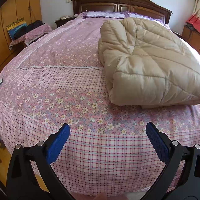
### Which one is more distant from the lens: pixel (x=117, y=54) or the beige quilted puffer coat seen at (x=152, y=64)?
Pixel (x=117, y=54).

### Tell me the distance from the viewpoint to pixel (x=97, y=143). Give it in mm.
Approx. 129 mm.

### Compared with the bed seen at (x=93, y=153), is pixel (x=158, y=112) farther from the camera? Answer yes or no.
Yes.

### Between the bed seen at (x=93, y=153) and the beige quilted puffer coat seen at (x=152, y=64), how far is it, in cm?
Approx. 15.6 cm.

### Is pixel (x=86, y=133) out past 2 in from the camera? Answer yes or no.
Yes.

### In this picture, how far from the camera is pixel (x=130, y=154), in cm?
Approx. 11.6 cm.

